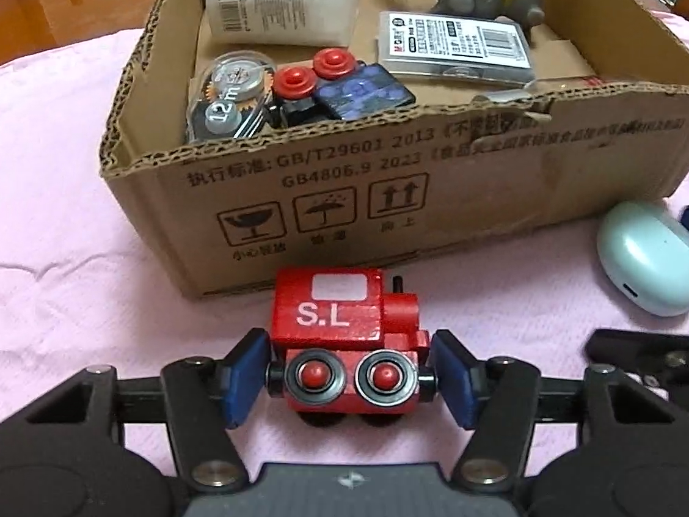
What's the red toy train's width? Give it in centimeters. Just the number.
4.8
